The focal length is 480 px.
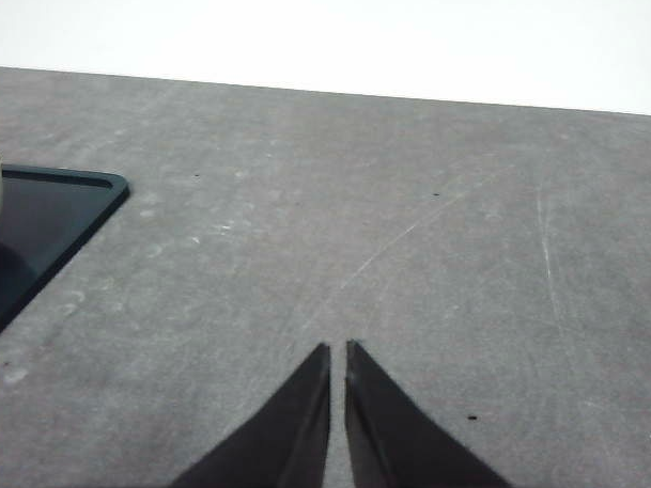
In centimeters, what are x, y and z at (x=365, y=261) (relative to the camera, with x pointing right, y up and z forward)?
(3.0, -1.3, 35.9)

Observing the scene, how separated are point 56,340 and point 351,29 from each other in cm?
53.3

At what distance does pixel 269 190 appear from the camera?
444mm

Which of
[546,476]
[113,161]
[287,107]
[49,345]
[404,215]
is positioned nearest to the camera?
[546,476]

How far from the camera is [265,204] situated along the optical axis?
42.2 centimetres

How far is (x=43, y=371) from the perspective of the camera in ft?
0.866

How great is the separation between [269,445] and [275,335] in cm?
21.7

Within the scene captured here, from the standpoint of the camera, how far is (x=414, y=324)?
30.6 cm

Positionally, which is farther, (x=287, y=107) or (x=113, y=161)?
(x=287, y=107)

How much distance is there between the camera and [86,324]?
294 millimetres

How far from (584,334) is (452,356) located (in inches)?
3.60

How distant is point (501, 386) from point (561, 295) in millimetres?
105

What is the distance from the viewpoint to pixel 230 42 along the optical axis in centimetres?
67.1

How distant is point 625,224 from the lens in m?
0.420

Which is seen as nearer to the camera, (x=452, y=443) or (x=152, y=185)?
(x=452, y=443)

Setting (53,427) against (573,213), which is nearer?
(53,427)

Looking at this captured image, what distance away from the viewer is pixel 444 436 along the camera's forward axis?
80 mm

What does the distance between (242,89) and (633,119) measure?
1.801ft

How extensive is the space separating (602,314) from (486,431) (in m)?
0.138

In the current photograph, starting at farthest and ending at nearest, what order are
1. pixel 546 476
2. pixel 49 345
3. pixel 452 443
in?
pixel 49 345 > pixel 546 476 > pixel 452 443

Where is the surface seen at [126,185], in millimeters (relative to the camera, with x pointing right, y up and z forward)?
(-171, 51, 422)

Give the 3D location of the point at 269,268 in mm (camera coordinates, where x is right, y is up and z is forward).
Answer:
(-40, -18, 346)

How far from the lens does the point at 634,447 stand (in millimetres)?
238
